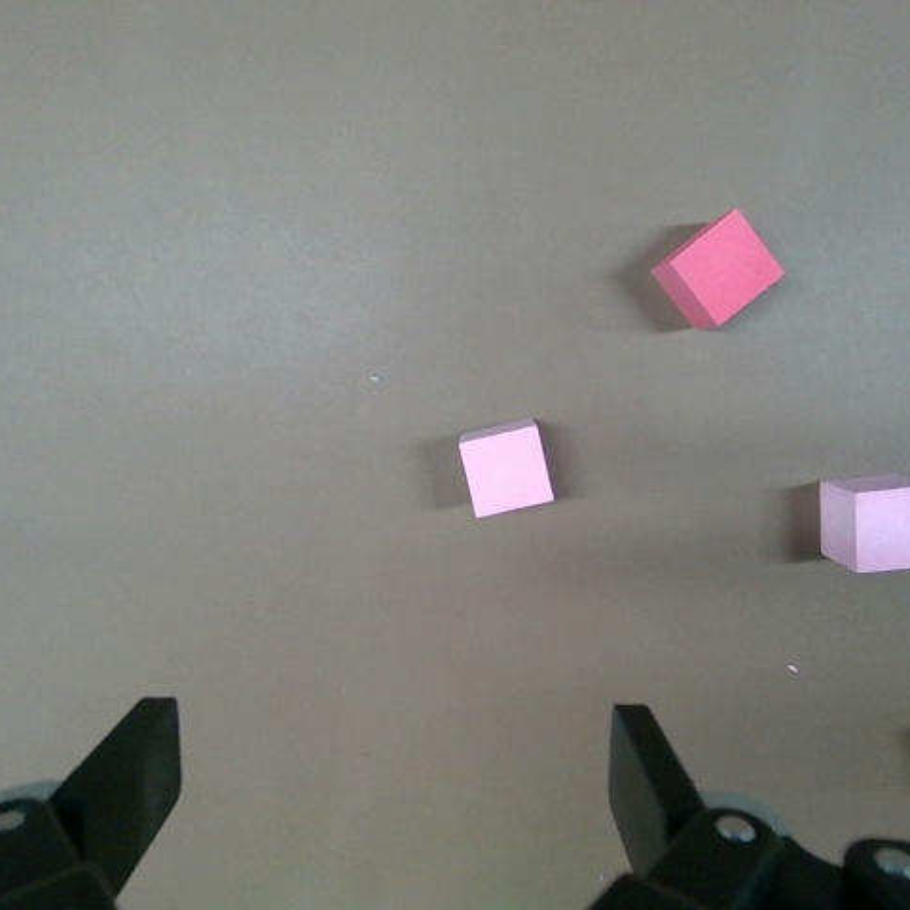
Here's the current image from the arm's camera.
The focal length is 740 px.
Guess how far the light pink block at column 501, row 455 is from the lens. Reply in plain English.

It's about 56 centimetres away.

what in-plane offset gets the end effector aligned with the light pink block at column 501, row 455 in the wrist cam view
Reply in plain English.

Adjust 5 centimetres right and 3 centimetres up.

